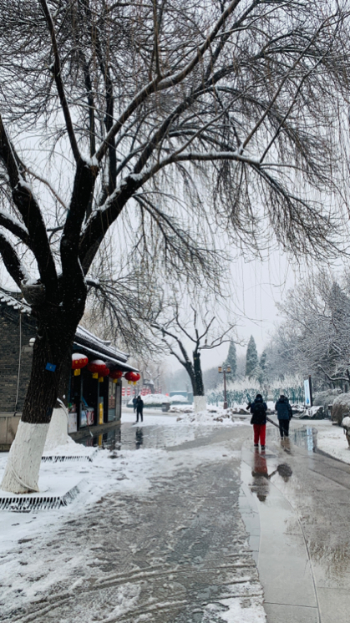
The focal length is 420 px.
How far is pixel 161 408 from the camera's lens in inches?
1654

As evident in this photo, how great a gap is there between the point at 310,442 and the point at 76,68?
12.8 m

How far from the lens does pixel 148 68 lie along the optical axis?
5625mm

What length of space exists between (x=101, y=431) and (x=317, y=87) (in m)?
16.5

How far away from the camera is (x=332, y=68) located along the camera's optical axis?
16.7 feet

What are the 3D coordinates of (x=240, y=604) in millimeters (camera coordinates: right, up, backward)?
(512, -2270, -3285)

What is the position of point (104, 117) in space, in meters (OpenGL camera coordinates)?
(-1.26, 3.48, -7.59)

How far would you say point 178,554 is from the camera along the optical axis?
4.41m

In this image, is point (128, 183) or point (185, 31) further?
point (128, 183)

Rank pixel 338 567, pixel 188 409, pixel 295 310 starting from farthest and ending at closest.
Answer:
pixel 188 409 > pixel 295 310 > pixel 338 567

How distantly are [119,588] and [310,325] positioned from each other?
2254 cm

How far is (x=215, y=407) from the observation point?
29734 millimetres

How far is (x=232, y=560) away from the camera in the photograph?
4215 millimetres

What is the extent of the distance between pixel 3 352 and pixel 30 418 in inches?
294

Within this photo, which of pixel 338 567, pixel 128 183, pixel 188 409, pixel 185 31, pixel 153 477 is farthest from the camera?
pixel 188 409

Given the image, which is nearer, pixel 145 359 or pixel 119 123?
pixel 119 123

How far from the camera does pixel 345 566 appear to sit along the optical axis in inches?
158

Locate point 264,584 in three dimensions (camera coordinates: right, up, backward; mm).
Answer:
(772, -2355, -3658)

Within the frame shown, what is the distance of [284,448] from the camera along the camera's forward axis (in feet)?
41.9

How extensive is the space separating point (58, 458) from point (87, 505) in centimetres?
356

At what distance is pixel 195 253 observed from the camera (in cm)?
930

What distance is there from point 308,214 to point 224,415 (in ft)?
60.7

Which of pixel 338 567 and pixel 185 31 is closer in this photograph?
pixel 338 567
